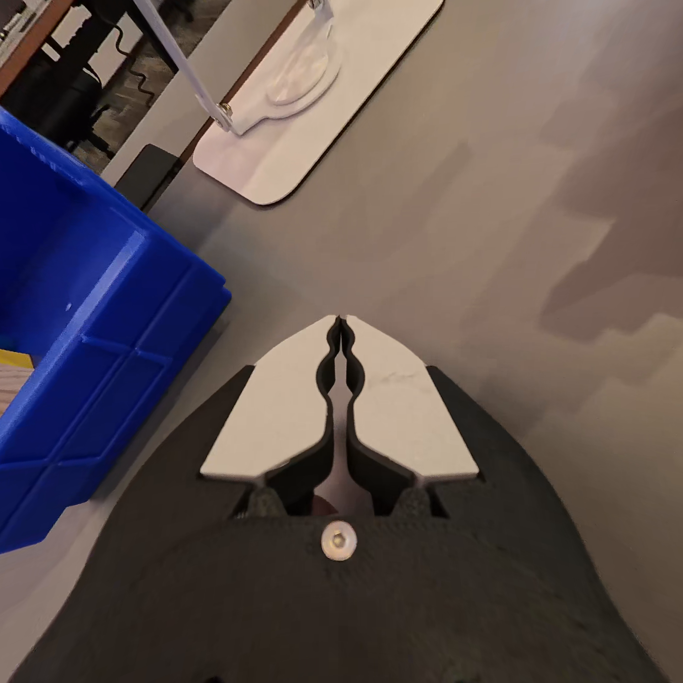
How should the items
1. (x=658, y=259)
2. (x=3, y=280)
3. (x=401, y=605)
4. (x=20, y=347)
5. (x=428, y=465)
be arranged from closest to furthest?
(x=401, y=605)
(x=428, y=465)
(x=658, y=259)
(x=20, y=347)
(x=3, y=280)

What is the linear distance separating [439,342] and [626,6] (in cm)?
21.6

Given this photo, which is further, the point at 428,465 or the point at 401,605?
the point at 428,465

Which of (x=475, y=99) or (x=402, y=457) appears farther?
(x=475, y=99)

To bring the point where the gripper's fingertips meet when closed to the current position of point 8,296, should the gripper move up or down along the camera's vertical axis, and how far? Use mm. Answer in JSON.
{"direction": "up", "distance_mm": 39}

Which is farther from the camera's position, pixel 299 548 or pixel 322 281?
pixel 322 281

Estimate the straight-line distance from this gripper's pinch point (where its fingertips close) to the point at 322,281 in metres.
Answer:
0.054

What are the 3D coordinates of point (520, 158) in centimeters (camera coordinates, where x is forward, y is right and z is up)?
(15.8, 9.8, 10.1)

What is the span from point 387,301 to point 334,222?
0.075m

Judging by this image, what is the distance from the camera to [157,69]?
2.735 metres

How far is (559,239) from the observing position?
0.451 feet

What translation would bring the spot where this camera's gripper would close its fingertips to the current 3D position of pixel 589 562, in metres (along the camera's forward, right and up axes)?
(-0.093, 0.043, -0.049)

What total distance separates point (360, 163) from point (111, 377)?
8.28 inches

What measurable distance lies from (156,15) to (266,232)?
136 mm

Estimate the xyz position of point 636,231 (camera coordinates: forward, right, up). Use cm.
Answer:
(12.6, 13.0, 4.8)

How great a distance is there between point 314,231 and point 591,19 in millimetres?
199

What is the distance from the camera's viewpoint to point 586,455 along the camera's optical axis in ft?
0.363

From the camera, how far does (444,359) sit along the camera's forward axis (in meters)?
0.142

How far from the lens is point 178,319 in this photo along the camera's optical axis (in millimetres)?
174

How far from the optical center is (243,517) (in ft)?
0.189

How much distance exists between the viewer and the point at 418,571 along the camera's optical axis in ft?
0.149

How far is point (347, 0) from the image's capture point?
0.269 m

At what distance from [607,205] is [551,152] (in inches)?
1.70

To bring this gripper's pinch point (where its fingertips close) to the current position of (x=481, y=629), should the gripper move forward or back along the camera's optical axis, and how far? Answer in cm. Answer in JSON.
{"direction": "back", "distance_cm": 10.3}

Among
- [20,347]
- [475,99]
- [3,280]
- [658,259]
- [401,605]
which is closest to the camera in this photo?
[401,605]

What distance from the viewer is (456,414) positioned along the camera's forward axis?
0.255 ft

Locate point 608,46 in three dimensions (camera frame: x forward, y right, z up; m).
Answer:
(0.157, 0.146, 0.161)
